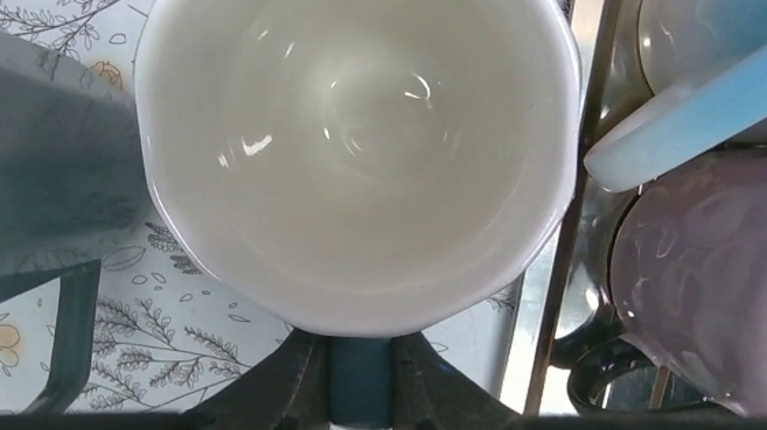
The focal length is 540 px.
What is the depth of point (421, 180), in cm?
11.2
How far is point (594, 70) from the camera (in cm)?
19.3
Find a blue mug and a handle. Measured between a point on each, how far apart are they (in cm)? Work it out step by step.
Blue mug: at (41, 168), depth ≈ 13.1 cm
Handle: at (685, 120), depth ≈ 14.1 cm
Offset in the image plane ≈ 16.5 cm
Depth offset = 14.1 - 13.1 = 1.0 cm
Straight-line distance = √(offset in the image plane² + depth offset²) = √(16.5² + 1.0²) = 16.5 cm
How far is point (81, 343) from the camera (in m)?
0.173
